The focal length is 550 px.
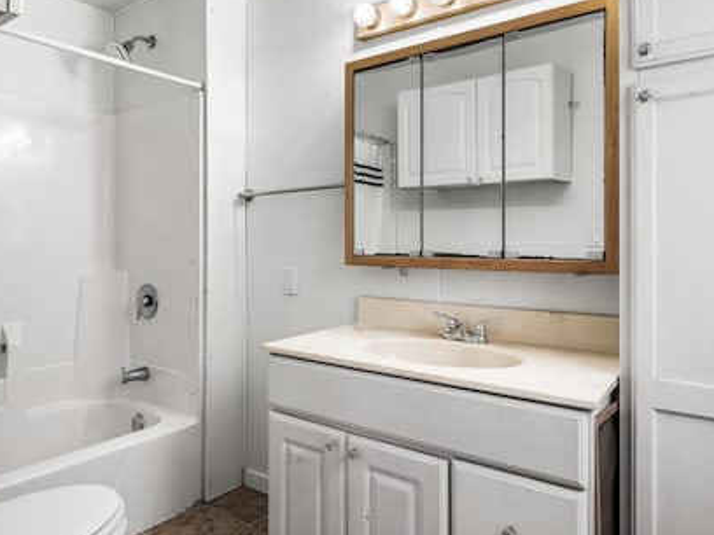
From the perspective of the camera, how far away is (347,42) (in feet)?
7.11

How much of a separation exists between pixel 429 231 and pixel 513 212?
30 centimetres

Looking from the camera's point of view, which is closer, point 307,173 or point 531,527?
point 531,527

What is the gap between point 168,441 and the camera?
2.20 m

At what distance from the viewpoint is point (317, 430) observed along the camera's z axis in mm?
1617

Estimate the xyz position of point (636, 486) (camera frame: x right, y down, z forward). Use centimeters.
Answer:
(62, 49, 131)

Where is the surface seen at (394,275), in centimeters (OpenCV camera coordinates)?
(14, 3, 209)

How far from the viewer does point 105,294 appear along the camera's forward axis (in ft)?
8.68

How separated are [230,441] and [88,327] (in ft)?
2.92

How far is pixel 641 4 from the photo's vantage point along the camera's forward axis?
1.28 metres

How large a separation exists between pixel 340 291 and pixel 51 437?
1509 mm

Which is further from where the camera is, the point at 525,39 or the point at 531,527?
the point at 525,39

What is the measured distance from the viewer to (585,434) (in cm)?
121

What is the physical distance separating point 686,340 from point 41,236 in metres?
2.47

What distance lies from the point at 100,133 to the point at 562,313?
2.27 meters

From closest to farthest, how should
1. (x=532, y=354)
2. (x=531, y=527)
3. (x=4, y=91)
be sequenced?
(x=531, y=527), (x=532, y=354), (x=4, y=91)

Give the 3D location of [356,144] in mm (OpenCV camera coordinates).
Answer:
(-8, -467, 2057)

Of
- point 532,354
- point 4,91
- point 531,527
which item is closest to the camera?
point 531,527

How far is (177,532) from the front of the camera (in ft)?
6.93

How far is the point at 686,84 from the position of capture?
123 cm

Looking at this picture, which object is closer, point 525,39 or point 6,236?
point 525,39

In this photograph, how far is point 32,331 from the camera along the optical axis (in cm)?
239

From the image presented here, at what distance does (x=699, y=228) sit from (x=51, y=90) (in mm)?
2585
